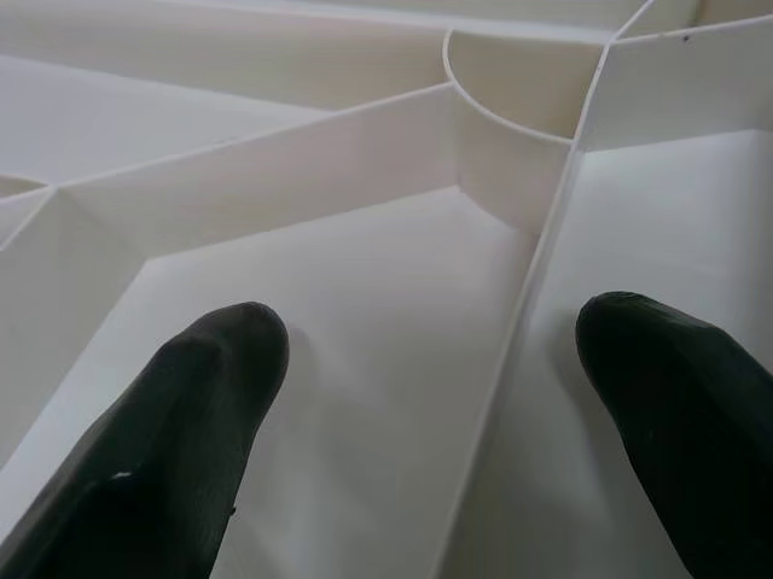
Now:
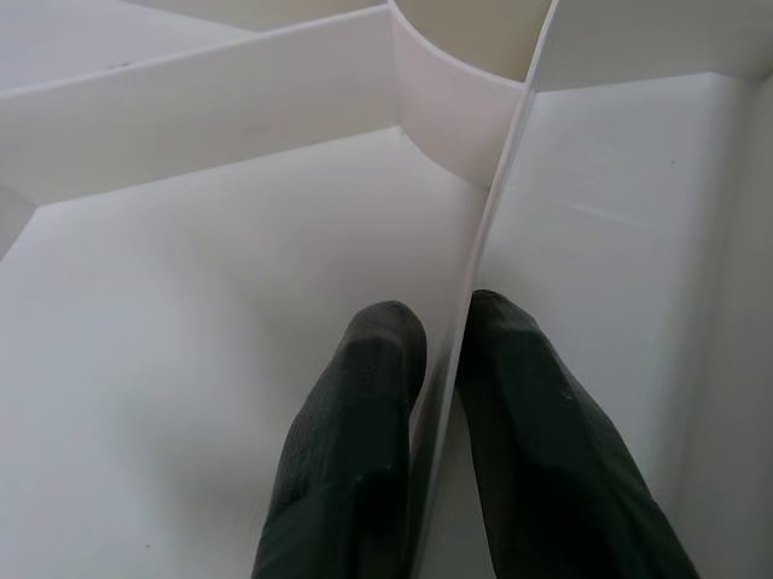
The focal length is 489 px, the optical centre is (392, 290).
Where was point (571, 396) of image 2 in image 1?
on the gripper
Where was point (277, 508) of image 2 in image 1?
on the gripper
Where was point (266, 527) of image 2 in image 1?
on the gripper
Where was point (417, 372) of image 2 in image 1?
on the gripper
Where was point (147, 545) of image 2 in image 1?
out of view
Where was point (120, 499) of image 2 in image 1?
out of view
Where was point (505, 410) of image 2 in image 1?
on the gripper
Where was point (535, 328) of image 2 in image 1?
on the gripper
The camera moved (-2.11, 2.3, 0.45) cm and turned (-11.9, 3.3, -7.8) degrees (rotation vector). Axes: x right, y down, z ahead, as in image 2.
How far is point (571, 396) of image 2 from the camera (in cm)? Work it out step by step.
Same point in image 1: it moves with the camera, so can't triangulate
Depth ≈ 6.4 cm
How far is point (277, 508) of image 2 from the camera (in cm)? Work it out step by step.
Same point in image 1: it moves with the camera, so can't triangulate
Depth ≈ 6.0 cm
